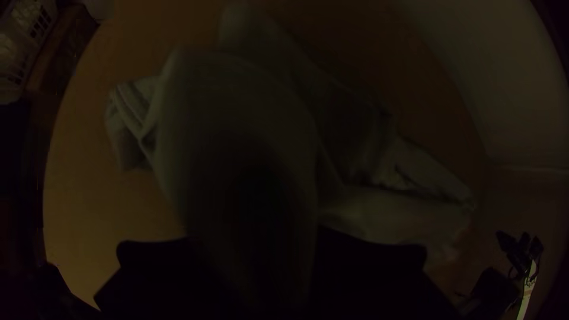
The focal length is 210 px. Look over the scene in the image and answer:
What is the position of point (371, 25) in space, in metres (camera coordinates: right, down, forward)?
(0.139, -0.191, 0.213)

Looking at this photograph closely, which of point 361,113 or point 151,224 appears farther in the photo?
point 361,113

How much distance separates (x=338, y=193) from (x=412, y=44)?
324mm

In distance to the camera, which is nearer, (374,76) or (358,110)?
(358,110)

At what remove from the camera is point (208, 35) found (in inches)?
5.35

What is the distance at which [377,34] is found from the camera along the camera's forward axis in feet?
0.712

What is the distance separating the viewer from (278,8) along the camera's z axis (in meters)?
0.165

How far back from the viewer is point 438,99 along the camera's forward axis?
10.65 inches

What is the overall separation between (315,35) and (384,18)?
17.6cm

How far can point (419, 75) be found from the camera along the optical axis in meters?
0.249

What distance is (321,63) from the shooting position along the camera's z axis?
18.0 centimetres

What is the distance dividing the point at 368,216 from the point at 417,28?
38.7 centimetres

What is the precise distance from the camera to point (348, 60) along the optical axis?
0.192 metres

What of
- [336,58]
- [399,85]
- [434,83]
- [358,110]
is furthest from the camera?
[434,83]

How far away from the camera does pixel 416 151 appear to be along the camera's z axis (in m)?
0.187

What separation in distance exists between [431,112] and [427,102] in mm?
19

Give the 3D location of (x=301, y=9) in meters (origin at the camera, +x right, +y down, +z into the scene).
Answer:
(0.032, -0.166, 0.174)

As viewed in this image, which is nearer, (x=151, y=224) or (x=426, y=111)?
(x=151, y=224)

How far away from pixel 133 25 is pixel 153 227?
0.169m

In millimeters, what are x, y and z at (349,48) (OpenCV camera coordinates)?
(89, -129, 194)

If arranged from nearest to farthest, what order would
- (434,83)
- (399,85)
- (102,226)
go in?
(102,226) < (399,85) < (434,83)

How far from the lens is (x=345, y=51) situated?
0.191 metres

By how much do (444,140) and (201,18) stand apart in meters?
0.409
